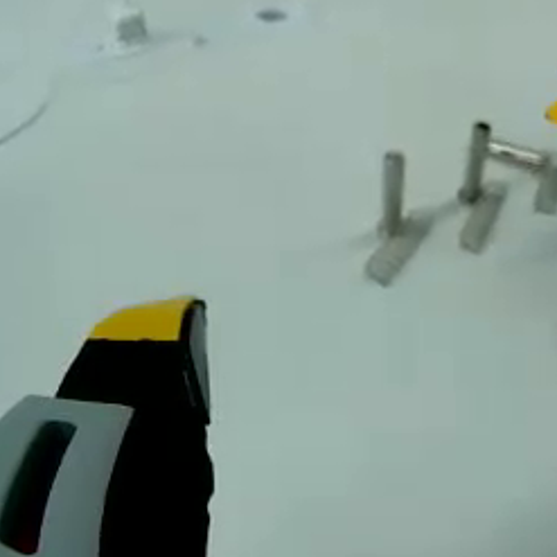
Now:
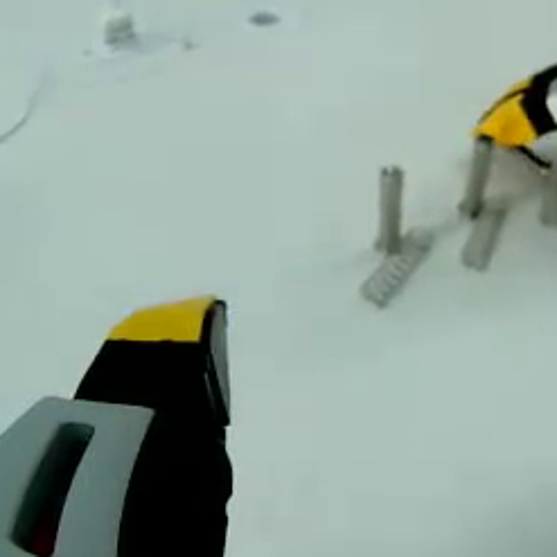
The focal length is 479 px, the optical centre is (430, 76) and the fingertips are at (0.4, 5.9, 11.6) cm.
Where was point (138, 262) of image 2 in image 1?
[146, 251]
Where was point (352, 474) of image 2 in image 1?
[351, 447]
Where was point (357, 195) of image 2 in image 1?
[359, 180]
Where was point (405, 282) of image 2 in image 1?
[406, 263]
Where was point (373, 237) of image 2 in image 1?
[375, 220]
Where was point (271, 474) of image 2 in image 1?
[270, 448]
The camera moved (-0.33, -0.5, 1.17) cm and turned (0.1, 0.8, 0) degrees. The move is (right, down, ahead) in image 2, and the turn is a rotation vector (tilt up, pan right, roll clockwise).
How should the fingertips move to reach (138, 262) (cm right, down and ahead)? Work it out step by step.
Same point in image 1: (146, 251)
Lens distortion: too large to triangulate
Depth ≈ 22.5 cm
Right of the camera ≈ -16.9 cm
Down from the camera ≈ 10.8 cm
From the fingertips = (right, down, depth) − fingertips = (-16.9, 10.8, 22.5) − (0.4, 5.9, 11.6) = (-17.3, 4.9, 10.9) cm
Between the fingers? no
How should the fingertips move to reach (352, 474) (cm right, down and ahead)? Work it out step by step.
Same point in image 1: (351, 447)
Lens distortion: too large to triangulate
Depth ≈ 14.6 cm
Right of the camera ≈ -3.2 cm
Down from the camera ≈ 16.6 cm
From the fingertips = (right, down, depth) − fingertips = (-3.2, 16.6, 14.6) − (0.4, 5.9, 11.6) = (-3.6, 10.7, 3.0) cm
Between the fingers? no
